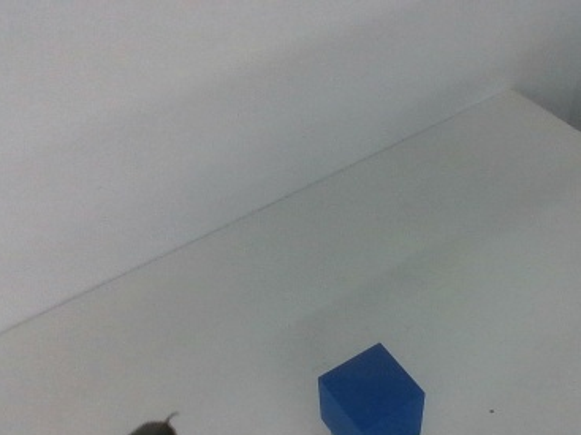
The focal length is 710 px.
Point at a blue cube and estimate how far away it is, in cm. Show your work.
Position in the image: (369, 393)
Edge pixels: (331, 430), (411, 378)
Size in pixels = sqrt((411 - 331)^2 + (430 - 378)^2) = 95 px
Physical size ≈ 6.4 cm
Depth = focal length * physical size / size in pixels = 710 * 6.4 / 95 = 47.8 cm
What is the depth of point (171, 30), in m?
0.594
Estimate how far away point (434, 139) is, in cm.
85.6
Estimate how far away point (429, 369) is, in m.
0.647
